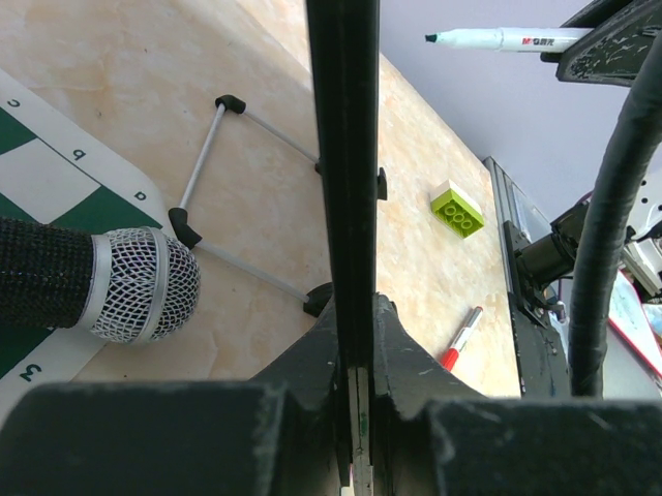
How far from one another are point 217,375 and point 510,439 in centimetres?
22.3

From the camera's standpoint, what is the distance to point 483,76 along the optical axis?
0.79 m

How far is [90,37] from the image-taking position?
0.985ft

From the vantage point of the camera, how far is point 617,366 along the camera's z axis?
0.74 meters

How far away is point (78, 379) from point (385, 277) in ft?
0.83

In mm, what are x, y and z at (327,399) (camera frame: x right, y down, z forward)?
(-1, 26, 77)

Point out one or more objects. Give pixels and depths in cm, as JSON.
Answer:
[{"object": "marker", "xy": [503, 39], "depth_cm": 19.2}, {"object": "microphone", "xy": [48, 284], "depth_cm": 16.4}]

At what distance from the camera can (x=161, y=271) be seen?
0.18 m

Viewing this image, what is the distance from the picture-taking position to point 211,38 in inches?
15.75

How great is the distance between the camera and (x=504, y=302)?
1.797 ft

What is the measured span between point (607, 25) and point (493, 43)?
0.05m

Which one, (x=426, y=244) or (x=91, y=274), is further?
(x=426, y=244)

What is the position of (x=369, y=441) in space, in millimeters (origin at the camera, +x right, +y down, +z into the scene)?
(9, 44, 101)

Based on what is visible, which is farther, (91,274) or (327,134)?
(91,274)

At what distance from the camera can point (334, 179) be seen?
2.41 inches

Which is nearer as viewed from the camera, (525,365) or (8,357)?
(8,357)

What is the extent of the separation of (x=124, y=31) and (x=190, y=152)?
10.7cm

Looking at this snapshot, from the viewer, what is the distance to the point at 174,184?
0.929 feet
